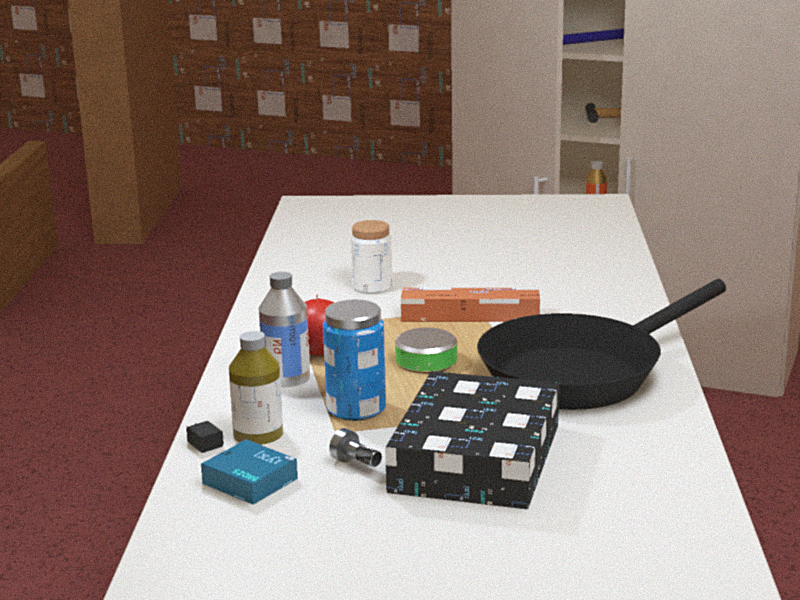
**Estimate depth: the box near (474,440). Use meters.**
1.50 metres

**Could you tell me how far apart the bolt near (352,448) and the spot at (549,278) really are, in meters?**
0.68 metres

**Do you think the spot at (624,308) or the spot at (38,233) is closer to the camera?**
the spot at (624,308)

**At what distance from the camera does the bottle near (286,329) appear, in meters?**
1.75 metres

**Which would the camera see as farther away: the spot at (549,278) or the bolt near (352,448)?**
the spot at (549,278)

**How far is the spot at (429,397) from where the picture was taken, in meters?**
1.61 metres

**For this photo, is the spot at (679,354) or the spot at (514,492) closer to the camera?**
the spot at (514,492)

